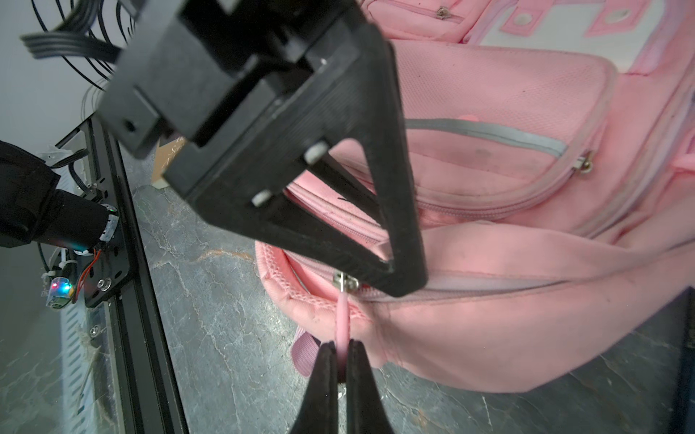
Query: Give me the depth of the spot at (385, 369).
A: 0.7 inches
B: 3.5 inches
C: 7.6 inches
D: 1.6 inches
Result: C
Query: Give the 3D distance separating the spot at (385, 369) and the spot at (150, 120).
A: 8.2 inches
B: 14.4 inches
Result: A
Query: What distance is the spot at (496, 217) from the camera at?
A: 10.0 inches
B: 4.8 inches
C: 6.9 inches
D: 3.3 inches
Result: B
Query: Between the spot at (150, 120) and the spot at (76, 88), which is further from where the shot was taken?
A: the spot at (76, 88)
B: the spot at (150, 120)
Result: A
Query: does the camera sit more than 1 inch from the spot at (300, 154)
A: No
B: Yes
Result: B
